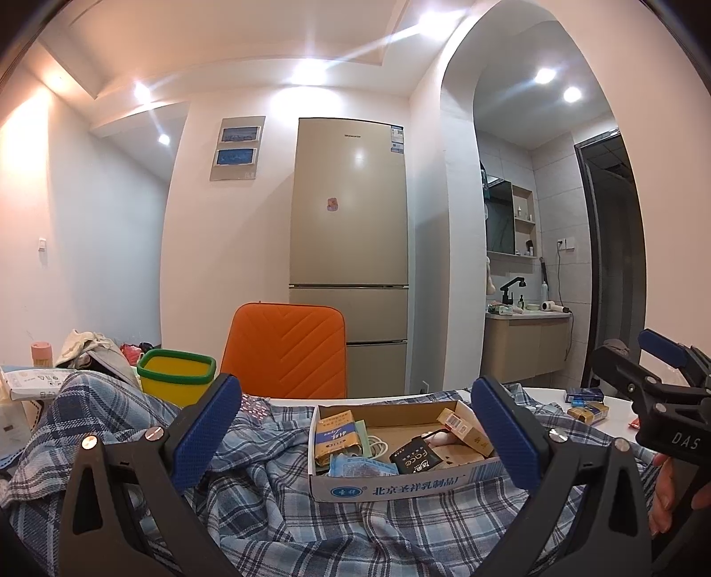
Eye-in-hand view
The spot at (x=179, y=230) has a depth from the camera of 4.9 feet.
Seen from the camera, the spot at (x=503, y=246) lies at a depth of 6.0 feet.
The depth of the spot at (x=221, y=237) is 5.1 feet.
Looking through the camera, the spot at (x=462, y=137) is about 4.4 feet away.
